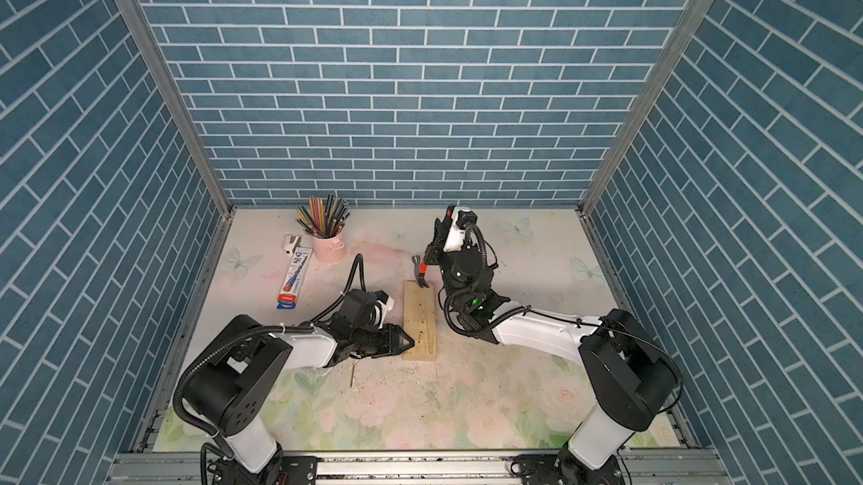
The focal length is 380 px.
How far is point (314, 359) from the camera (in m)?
0.633
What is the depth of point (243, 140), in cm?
107.6
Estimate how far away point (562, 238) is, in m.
1.173
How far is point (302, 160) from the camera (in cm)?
112.9
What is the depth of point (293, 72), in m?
0.926
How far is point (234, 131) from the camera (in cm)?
104.9
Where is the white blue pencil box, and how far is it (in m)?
(289, 293), 1.009 m
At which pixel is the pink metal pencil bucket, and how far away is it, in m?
(328, 251), 1.032 m
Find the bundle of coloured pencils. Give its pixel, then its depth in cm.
(320, 218), 104.4 cm
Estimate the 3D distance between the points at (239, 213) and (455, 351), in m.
0.804
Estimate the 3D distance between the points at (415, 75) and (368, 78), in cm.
11.6
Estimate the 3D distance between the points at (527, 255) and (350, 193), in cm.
58.3
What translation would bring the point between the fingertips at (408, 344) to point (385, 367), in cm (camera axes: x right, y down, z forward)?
-5.3, 5.4, -0.1
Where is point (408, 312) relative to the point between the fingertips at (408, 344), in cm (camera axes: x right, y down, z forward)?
0.2, -6.8, 5.1
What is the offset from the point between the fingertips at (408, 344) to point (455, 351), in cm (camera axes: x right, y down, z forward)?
11.7, 2.3, 2.6
